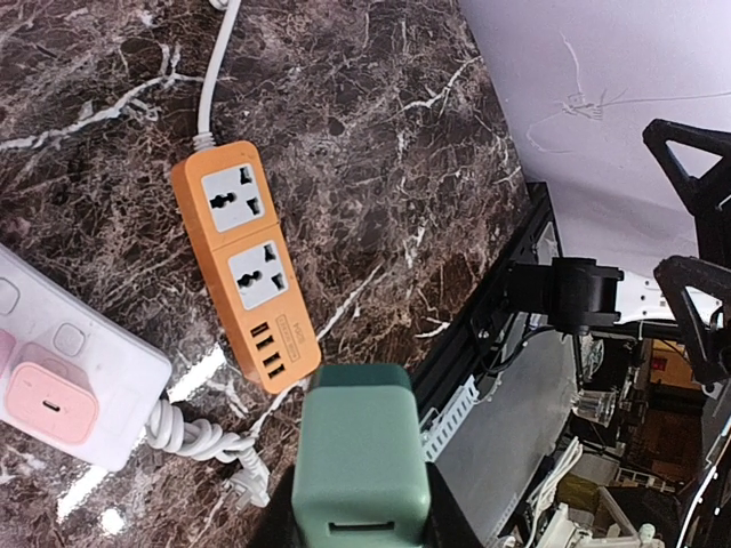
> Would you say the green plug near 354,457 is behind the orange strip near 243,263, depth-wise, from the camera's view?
No.
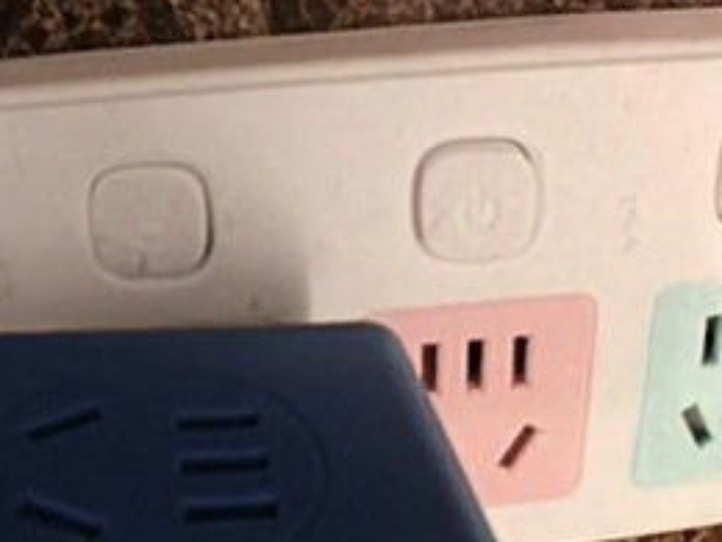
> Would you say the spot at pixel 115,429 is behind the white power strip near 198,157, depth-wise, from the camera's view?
No.
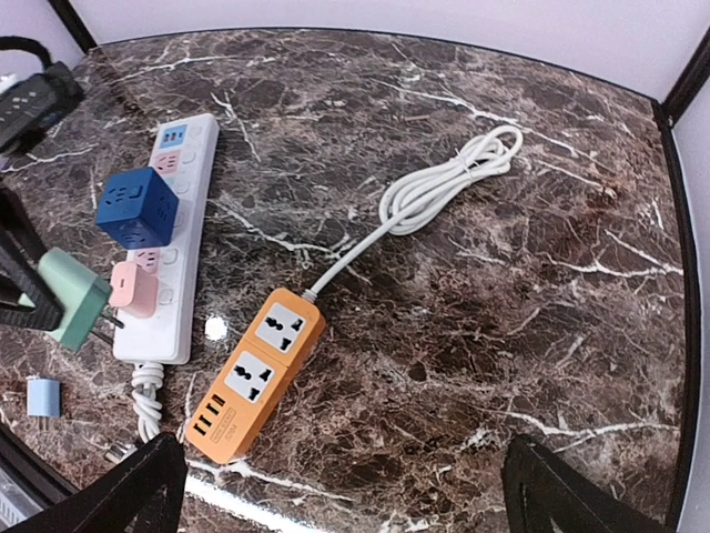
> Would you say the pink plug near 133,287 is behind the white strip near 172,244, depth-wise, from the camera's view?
No.
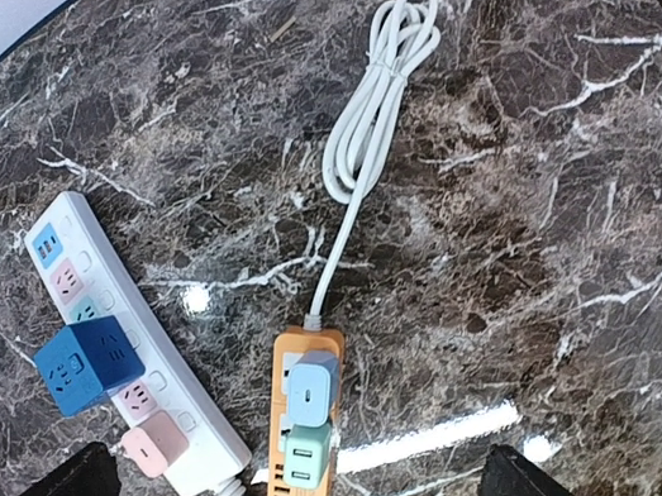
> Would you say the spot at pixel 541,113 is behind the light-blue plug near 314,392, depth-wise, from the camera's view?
Yes.
